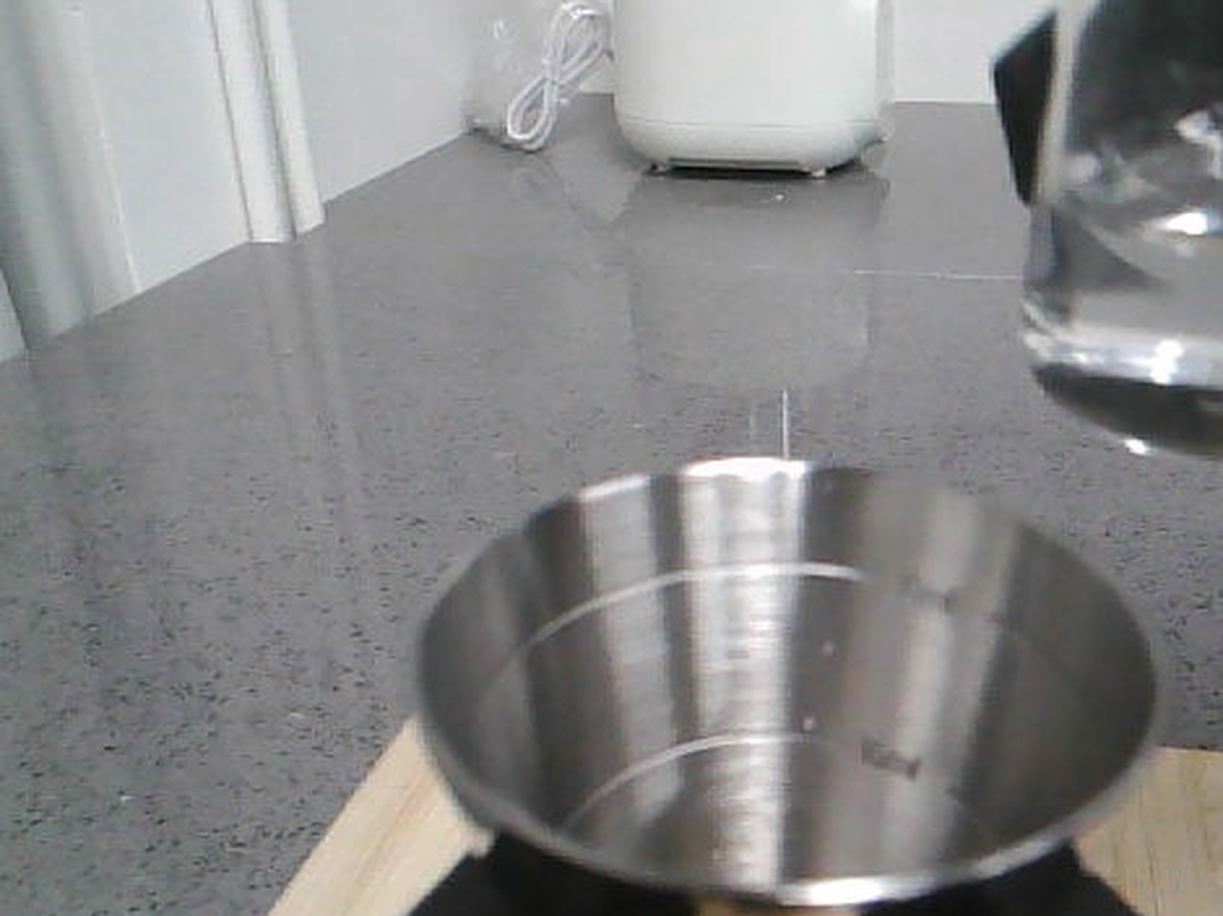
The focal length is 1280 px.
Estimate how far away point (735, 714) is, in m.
0.119
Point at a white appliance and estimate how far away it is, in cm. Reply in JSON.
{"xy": [750, 14], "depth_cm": 90.7}
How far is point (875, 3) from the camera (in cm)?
94.5
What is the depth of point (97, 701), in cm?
37.5
